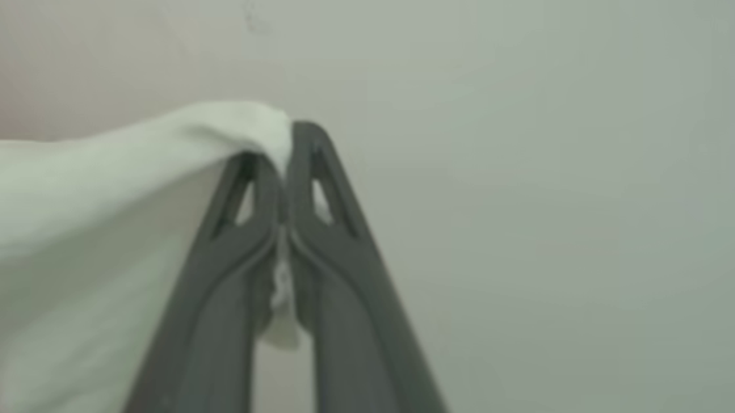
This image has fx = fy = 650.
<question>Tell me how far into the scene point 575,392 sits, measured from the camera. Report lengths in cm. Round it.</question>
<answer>about 33 centimetres</answer>
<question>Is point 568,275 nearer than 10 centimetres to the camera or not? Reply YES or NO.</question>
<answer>NO</answer>
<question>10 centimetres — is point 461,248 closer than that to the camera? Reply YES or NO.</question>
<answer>NO</answer>
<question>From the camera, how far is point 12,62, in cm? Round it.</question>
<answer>about 29 centimetres</answer>
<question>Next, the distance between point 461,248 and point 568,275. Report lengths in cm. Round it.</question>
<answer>about 5 centimetres</answer>
